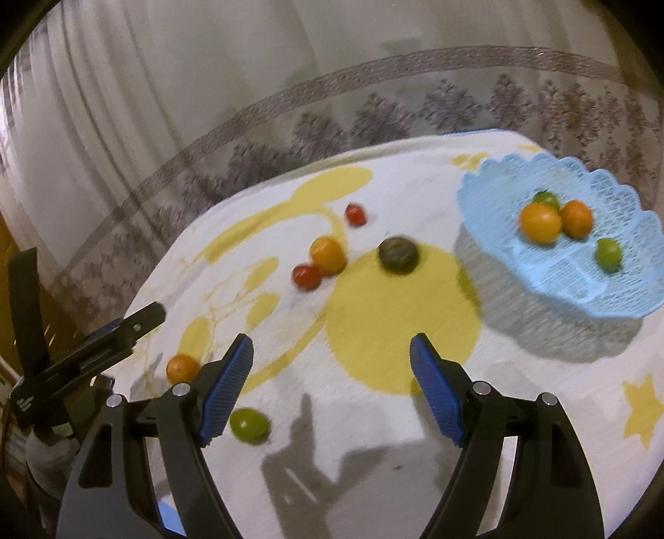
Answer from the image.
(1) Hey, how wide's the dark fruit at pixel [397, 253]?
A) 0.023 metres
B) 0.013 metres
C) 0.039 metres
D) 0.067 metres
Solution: C
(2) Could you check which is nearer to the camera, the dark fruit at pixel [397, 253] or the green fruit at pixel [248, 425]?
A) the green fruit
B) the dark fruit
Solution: A
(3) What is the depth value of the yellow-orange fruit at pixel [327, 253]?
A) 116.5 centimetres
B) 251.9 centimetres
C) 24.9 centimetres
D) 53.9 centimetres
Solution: C
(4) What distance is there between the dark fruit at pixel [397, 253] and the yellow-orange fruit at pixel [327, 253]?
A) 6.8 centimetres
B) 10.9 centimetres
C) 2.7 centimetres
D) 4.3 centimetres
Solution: A
